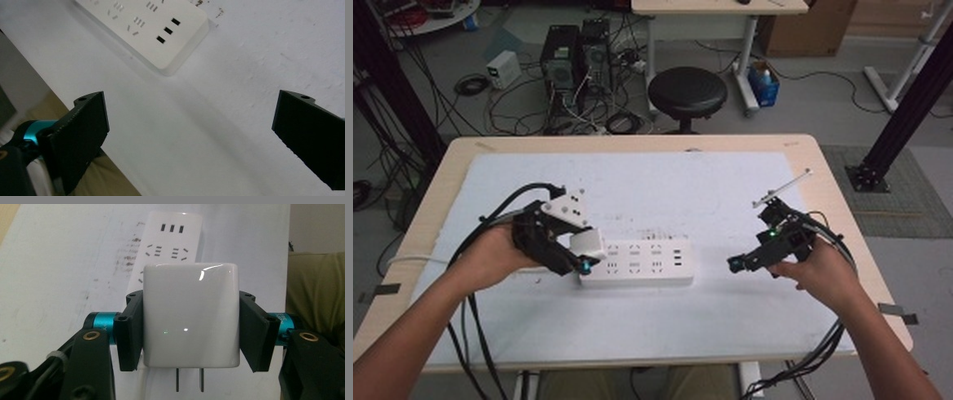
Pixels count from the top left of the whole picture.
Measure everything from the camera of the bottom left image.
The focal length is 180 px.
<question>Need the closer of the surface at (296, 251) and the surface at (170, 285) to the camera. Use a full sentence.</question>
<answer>Of the surface at (296, 251) and the surface at (170, 285), the shallower in depth is the surface at (170, 285).</answer>
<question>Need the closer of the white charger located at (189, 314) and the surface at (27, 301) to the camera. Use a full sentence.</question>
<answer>Of the white charger located at (189, 314) and the surface at (27, 301), the shallower in depth is the white charger located at (189, 314).</answer>
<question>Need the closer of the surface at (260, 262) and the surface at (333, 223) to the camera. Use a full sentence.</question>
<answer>Of the surface at (260, 262) and the surface at (333, 223), the shallower in depth is the surface at (260, 262).</answer>
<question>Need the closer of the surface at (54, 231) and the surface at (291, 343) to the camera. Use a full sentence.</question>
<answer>Of the surface at (54, 231) and the surface at (291, 343), the shallower in depth is the surface at (291, 343).</answer>
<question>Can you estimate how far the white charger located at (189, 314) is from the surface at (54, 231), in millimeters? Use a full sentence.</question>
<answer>The estimated distance from the white charger located at (189, 314) to the surface at (54, 231) is 360 mm.</answer>
